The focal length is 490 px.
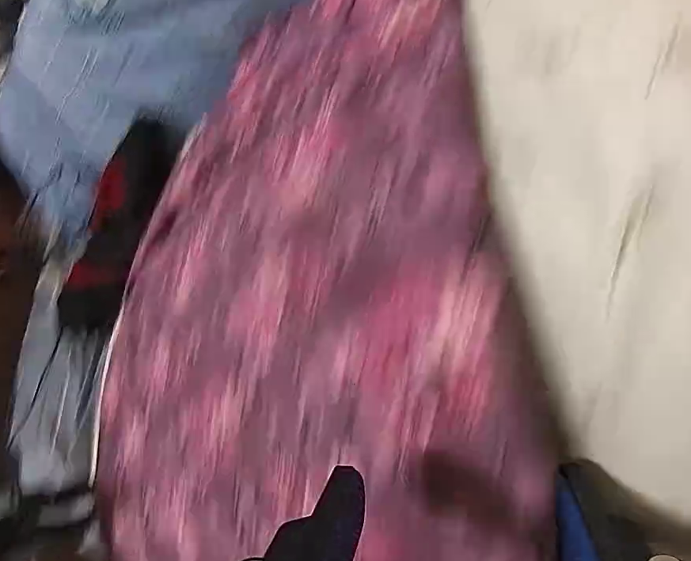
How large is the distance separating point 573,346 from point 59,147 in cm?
84.7

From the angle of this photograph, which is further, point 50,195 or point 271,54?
point 50,195

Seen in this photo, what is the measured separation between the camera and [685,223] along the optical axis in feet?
0.272

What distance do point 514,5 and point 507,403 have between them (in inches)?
5.39

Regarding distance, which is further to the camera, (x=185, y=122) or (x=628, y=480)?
(x=185, y=122)

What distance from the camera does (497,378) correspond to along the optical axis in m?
0.112

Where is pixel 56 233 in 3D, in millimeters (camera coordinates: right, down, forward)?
(-563, -107, 822)

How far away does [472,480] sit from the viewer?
0.107m

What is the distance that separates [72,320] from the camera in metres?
0.652

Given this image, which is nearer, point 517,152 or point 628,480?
point 628,480

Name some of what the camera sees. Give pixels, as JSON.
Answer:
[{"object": "garment", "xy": [316, 284]}]

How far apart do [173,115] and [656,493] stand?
2.161ft

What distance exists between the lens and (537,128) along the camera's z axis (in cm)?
12.3

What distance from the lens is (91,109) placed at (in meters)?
0.633

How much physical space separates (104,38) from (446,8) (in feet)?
1.854

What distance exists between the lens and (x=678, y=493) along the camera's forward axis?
0.074 metres

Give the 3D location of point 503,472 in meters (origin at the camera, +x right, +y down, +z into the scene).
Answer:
(0.036, 0.045, 0.103)

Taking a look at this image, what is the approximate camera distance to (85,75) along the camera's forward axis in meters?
0.599
